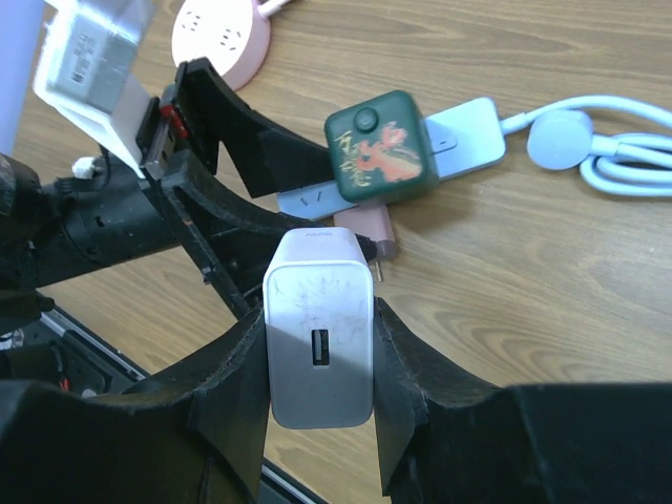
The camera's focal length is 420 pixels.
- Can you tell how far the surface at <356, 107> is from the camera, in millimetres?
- 257 millimetres
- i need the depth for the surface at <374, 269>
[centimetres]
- 33.9 centimetres
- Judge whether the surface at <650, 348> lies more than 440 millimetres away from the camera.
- no
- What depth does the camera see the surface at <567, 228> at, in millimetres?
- 278 millimetres
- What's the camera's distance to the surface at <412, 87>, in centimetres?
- 33.0 centimetres
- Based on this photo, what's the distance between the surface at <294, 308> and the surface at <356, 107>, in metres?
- 0.176 metres
